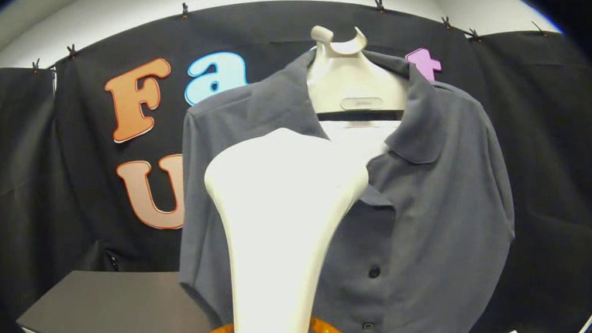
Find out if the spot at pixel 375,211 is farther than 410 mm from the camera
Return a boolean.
False

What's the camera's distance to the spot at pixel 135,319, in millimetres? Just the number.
321

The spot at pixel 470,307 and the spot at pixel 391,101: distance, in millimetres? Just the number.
363

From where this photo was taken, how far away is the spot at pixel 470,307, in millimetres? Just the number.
267

